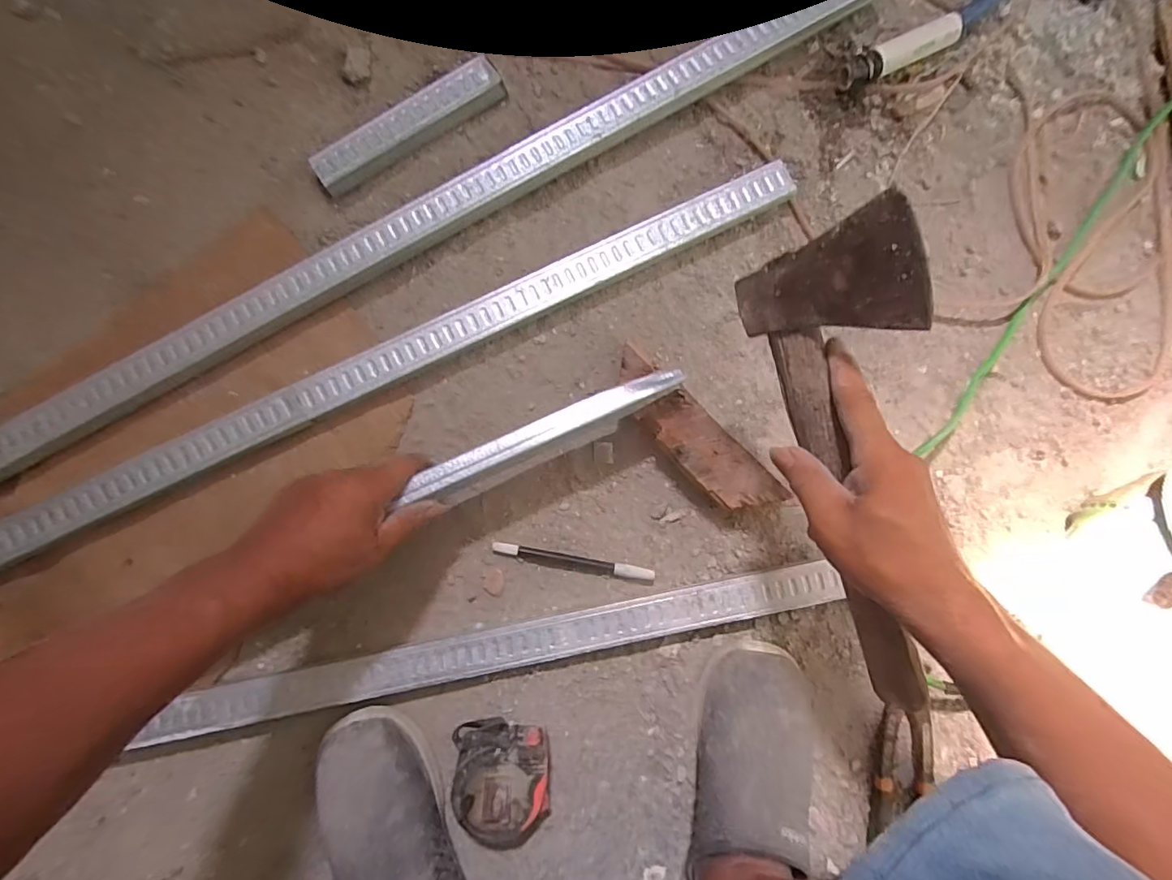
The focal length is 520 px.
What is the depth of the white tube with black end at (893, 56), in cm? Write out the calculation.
Edge pixels: (839, 80), (963, 24)
True size across the line of sight ~ 12.8 cm
Apparent size = sqrt((963 - 839)**2 + (80 - 24)**2) = 136 px
Depth = focal length * true size / apparent size = 520 * 12.8 / 136 = 48.9 cm
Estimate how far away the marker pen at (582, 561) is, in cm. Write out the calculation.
Edge pixels: (491, 548), (655, 577)
True size across the line of sight ~ 15.0 cm
Apparent size = sqrt((655 - 491)**2 + (577 - 548)**2) = 167 px
Depth = focal length * true size / apparent size = 520 * 15.0 / 167 = 46.7 cm
